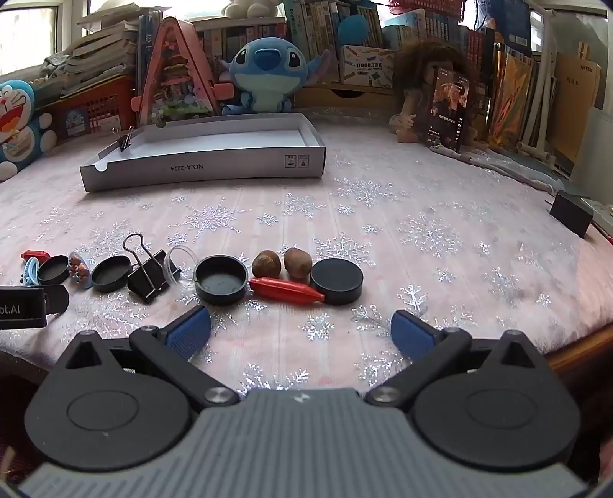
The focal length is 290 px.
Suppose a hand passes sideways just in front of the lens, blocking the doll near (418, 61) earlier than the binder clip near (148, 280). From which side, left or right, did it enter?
right
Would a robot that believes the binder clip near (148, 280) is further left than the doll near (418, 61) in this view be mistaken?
no
